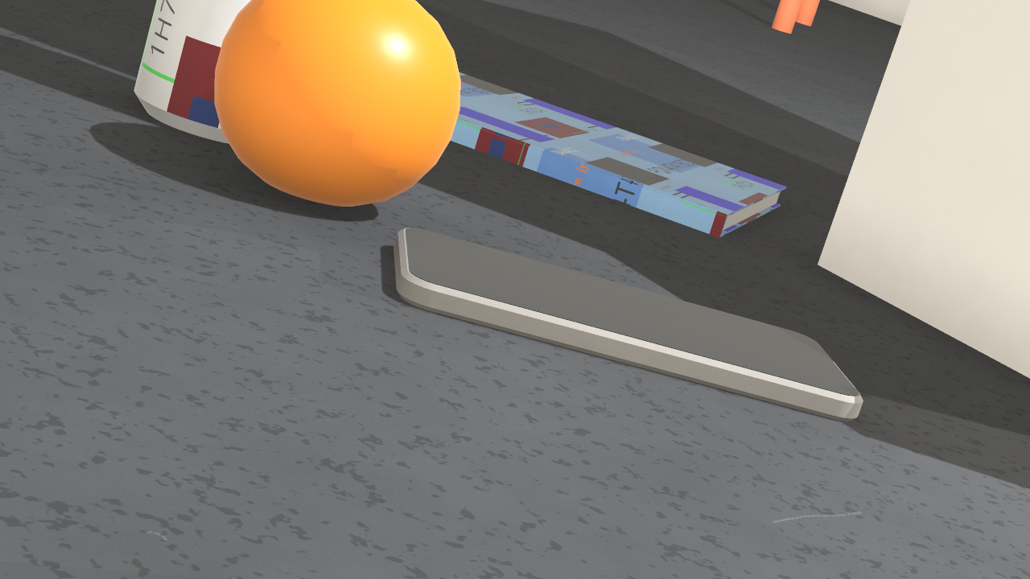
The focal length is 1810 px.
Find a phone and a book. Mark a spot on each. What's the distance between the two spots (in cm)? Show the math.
Phone: at (620, 323), depth ≈ 54.2 cm
Book: at (610, 160), depth ≈ 82.8 cm
Offset across the image ≈ 7.0 cm
Depth offset = 82.8 − 54.2 = 28.6 cm
Straight-line distance = √(offset across the image² + depth offset²) = √(7.0² + 28.6²) = 29.4 cm
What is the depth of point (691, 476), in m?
0.448
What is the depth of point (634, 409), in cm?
48.9
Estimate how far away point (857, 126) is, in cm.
145.7
